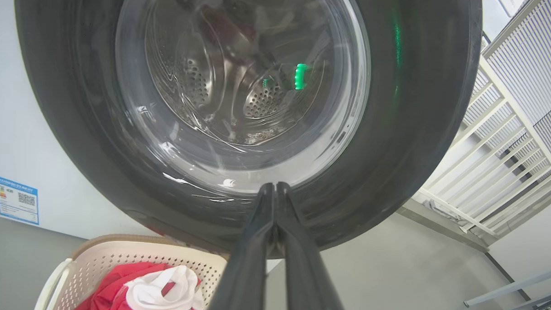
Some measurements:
### Is point (x=73, y=277) more remote from the camera than point (x=360, y=257)?
No

### Give the depth of point (x=155, y=252) relative to the camera.
Approximately 16.8 in.

### From the camera, how far is point (x=202, y=279)?
It's 18.3 in away.

### Depth check: which is nearer the camera, point (x=518, y=84) or point (x=124, y=301)?
It looks like point (x=124, y=301) is nearer.

### Camera-to-point (x=495, y=102) range?
The depth is 52.2 in.

### how far point (x=155, y=252) from point (x=495, y=102)
Estimated: 75.5 in.

